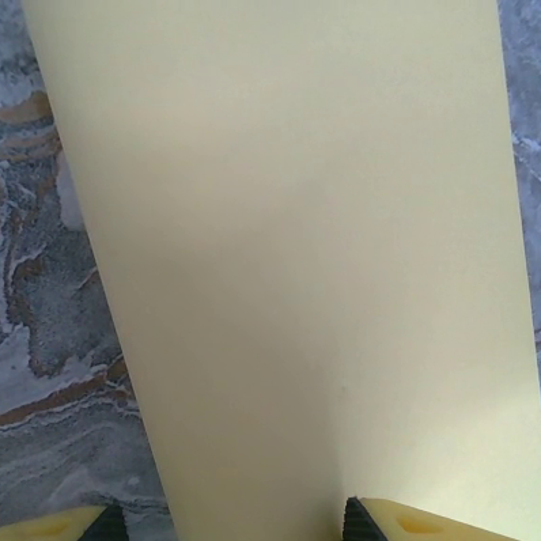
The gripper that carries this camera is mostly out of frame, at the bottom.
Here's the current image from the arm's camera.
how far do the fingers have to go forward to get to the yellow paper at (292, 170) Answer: 2.4 centimetres
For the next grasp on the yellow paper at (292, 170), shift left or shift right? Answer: right
